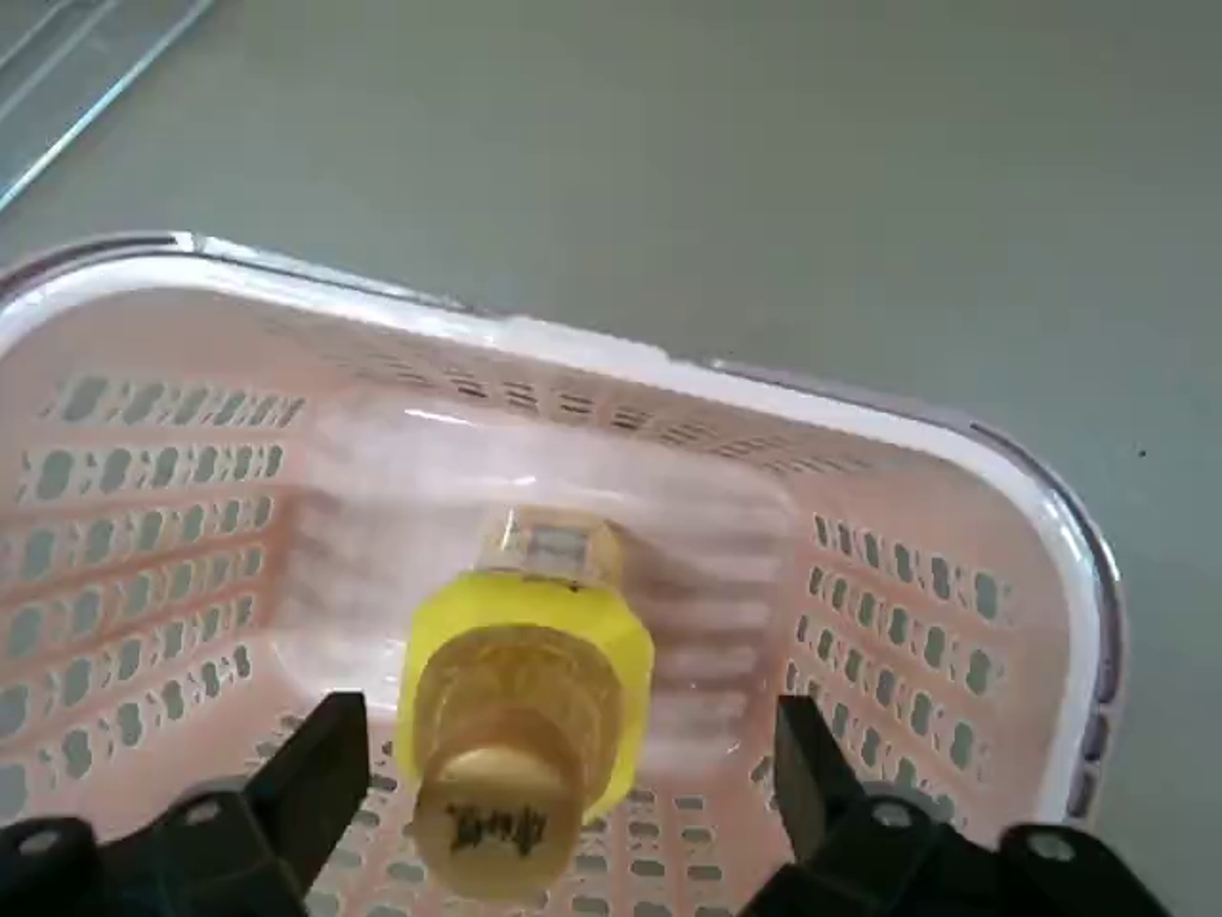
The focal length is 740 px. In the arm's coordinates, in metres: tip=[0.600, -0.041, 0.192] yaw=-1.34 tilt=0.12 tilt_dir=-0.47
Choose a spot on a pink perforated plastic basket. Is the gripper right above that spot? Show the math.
Pink perforated plastic basket: pixel (940, 600)
Where the gripper would land: (574, 709)
Offset right in the picture ≈ 0.116 m
Offset up in the picture ≈ 0.006 m
Picture right, in the arm's axes = (cos(yaw), sin(yaw)) = (cos(-1.34), sin(-1.34)) = (0.229, -0.973)
Picture up, in the arm's axes = (-sin(yaw), cos(yaw)) = (0.973, 0.229)
Move = offset right * picture right + offset up * picture up = 0.116 * (0.229, -0.973) + 0.006 * (0.973, 0.229) = (0.032, -0.111) m
New position = tip + move = (0.600, -0.041) + (0.032, -0.111) = (0.632, -0.152) m
Distance to move = sqrt(0.032^2 + (-0.111)^2) = 0.116 m
Lined up (within 0.02 m)? 0.116 >= 0.02, so no
